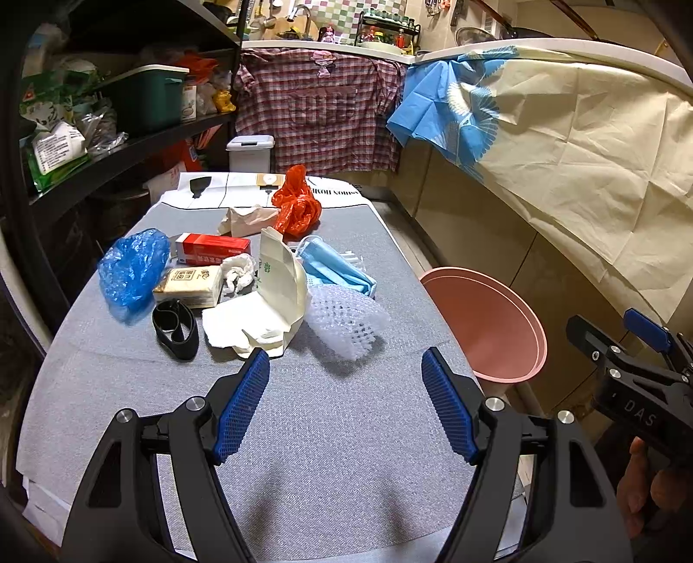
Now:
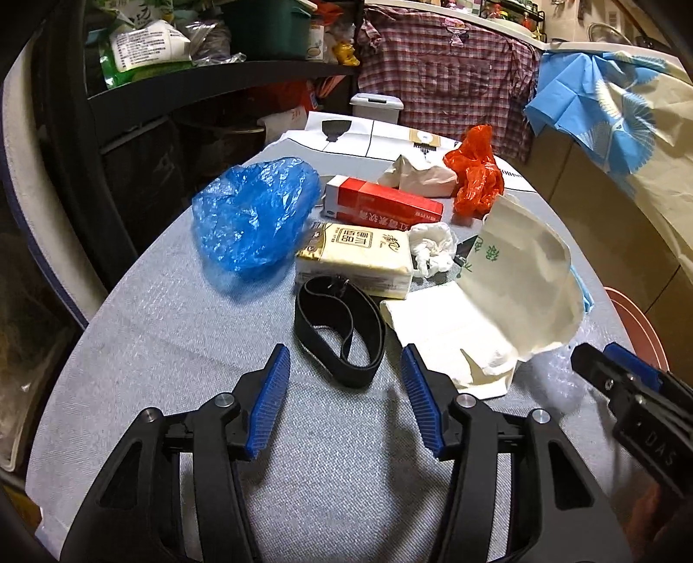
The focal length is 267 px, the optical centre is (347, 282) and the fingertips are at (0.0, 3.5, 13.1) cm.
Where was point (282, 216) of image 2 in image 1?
[144, 270]
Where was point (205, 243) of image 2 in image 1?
[108, 292]
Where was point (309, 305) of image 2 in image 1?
[159, 317]
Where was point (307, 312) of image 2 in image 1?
[158, 322]
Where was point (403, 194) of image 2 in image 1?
[223, 239]
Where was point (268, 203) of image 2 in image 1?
[138, 262]
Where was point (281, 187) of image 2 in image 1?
[143, 251]
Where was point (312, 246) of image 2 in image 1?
[160, 284]
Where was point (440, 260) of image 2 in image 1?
[243, 279]
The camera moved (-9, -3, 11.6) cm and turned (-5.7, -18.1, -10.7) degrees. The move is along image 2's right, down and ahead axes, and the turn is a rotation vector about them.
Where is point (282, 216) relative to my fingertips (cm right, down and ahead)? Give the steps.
In image 1: (144, 270)
Lens distortion: too large to triangulate
Depth ~ 17.0 cm
Right of the camera ~ -4.3 cm
Down from the camera ~ -4.4 cm
Offset = (right, down, depth) - fingertips = (-4.3, -4.4, 17.0) - (0.0, 3.5, 13.1) = (-4.3, -7.9, 3.9) cm
Between the fingers? no
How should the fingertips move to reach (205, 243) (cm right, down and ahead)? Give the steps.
In image 1: (108, 292)
Lens distortion: too large to triangulate
Depth ~ 17.1 cm
Right of the camera ~ -10.1 cm
Down from the camera ~ -2.8 cm
Offset = (right, down, depth) - fingertips = (-10.1, -2.8, 17.1) - (0.0, 3.5, 13.1) = (-10.1, -6.3, 4.0) cm
Between the fingers? no
